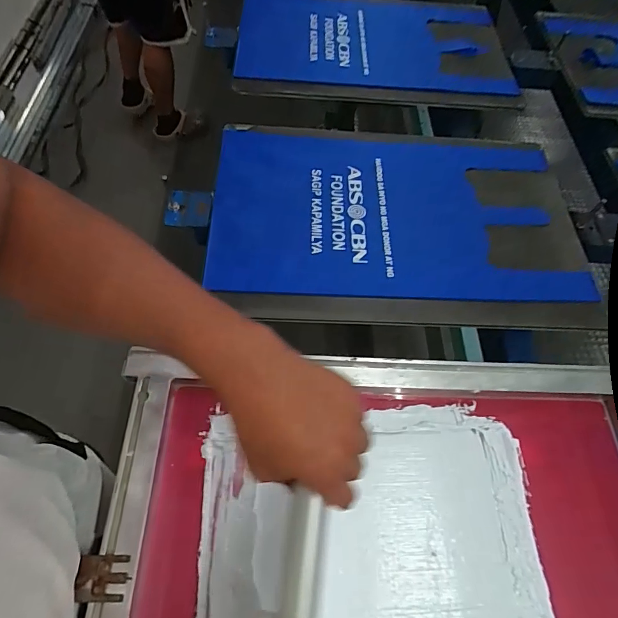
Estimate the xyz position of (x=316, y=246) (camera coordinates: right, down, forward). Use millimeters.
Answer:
(11, -96, 635)

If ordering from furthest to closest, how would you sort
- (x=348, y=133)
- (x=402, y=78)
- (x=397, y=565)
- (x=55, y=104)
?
(x=55, y=104), (x=402, y=78), (x=348, y=133), (x=397, y=565)

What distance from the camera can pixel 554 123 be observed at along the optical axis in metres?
1.968

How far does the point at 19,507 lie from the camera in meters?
0.263

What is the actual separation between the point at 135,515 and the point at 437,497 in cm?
33.0

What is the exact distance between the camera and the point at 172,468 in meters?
0.470

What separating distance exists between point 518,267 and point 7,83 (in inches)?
78.41

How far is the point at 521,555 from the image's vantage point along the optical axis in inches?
17.62

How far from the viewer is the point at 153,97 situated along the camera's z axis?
170.1 centimetres

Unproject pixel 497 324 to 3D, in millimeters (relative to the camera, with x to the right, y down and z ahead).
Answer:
(273, 22, 594)

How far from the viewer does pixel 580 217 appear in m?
0.690

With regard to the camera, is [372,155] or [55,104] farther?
[55,104]

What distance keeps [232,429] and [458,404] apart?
0.287 metres

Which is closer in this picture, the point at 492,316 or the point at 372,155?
the point at 492,316

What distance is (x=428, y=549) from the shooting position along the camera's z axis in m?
0.445

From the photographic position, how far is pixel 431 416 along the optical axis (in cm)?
51.9

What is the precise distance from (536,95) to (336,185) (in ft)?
5.681

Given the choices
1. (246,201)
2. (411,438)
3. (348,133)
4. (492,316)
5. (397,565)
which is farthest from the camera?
(348,133)

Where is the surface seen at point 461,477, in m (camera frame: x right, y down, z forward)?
(0.178, 0.197, 0.480)

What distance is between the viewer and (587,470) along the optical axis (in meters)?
0.512

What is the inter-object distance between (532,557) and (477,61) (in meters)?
0.976

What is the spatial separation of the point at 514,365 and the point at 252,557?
388 mm

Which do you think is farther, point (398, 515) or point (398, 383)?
point (398, 383)
